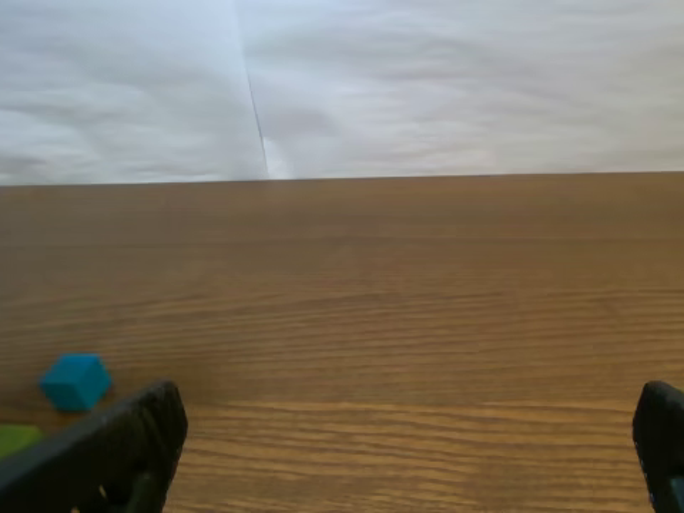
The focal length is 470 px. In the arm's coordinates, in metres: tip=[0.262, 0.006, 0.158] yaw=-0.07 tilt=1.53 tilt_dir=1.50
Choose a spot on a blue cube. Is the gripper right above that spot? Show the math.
Blue cube: pixel (76, 379)
Where the gripper would land: below the image
Offset right in the image ≈ -0.230 m
Offset up in the image ≈ 0.152 m
Image right, in the arm's axes = (cos(yaw), sin(yaw)) = (cos(-0.07), sin(-0.07)) = (0.998, -0.070)
Image up, in the arm's axes = (-sin(yaw), cos(yaw)) = (0.070, 0.998)
Move = offset right × image right + offset up × image up = -0.230 × (0.998, -0.070) + 0.152 × (0.070, 0.998) = (-0.219, 0.168) m
Target = tip + move = (0.262, 0.006) + (-0.219, 0.168) = (0.043, 0.174) m
Length of the move = √((-0.219)² + 0.168²) = 0.276 m
Lined up (within 0.02 m)? 0.276 ≥ 0.02, so no
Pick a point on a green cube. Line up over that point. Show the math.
Green cube: pixel (9, 436)
Where the gripper would land: below the image
Offset right in the image ≈ -0.237 m
Offset up in the image ≈ 0.104 m
Image right, in the arm's axes = (cos(yaw), sin(yaw)) = (cos(-0.07), sin(-0.07)) = (0.998, -0.070)
Image up, in the arm's axes = (-sin(yaw), cos(yaw)) = (0.070, 0.998)
Move = offset right × image right + offset up × image up = -0.237 × (0.998, -0.070) + 0.104 × (0.070, 0.998) = (-0.229, 0.120) m
Target = tip + move = (0.262, 0.006) + (-0.229, 0.120) = (0.033, 0.126) m
Length of the move = √((-0.229)² + 0.120²) = 0.259 m
Lined up already (within 0.02 m)? 0.259 ≥ 0.02, so no
